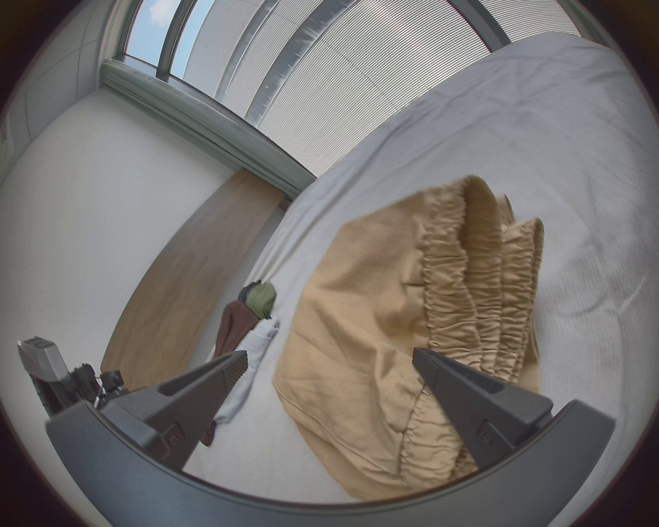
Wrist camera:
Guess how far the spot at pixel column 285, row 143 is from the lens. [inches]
Maybe 41.3 in.

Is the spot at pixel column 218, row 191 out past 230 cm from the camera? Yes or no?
no

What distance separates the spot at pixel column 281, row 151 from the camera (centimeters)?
About 103.7 cm.

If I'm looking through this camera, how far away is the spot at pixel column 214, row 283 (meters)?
It's about 0.829 m away.

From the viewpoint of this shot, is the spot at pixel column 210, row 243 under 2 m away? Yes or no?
yes

